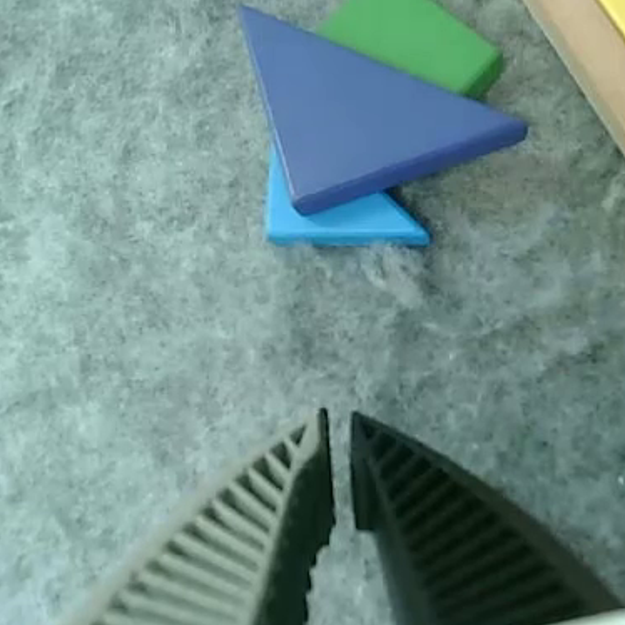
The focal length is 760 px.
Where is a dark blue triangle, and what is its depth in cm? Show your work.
Pixel: (368, 124)
Edge pixels: (325, 209), (385, 65)
Span in the image = √((385 - 325)² + (209 - 65)²) = 156 px
Real span ≈ 2.9 cm
Depth = focal length · real span / span in the image = 760 · 2.9 / 156 = 14.1 cm
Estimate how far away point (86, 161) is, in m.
0.174
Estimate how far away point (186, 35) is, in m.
0.177
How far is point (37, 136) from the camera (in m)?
0.179
